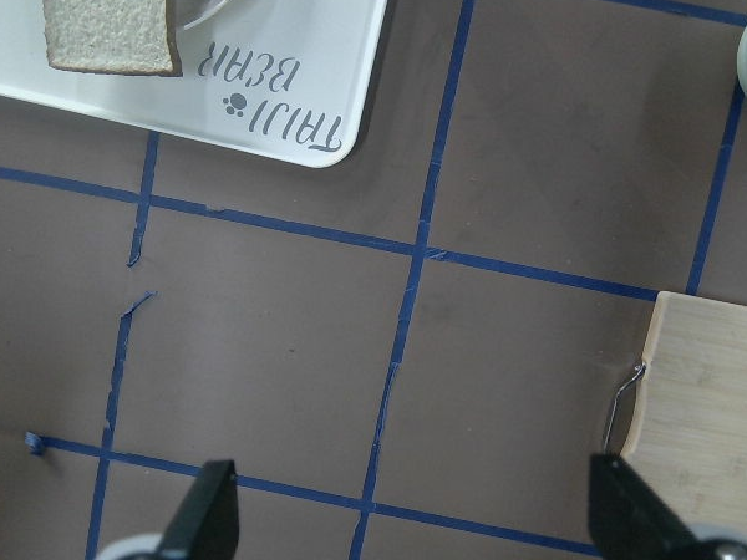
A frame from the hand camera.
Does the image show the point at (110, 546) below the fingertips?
yes
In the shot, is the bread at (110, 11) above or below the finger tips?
above
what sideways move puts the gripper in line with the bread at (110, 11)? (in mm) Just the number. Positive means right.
-203
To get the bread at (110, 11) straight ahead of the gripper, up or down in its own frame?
up
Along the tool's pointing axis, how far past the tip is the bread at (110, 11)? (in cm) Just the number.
28.7
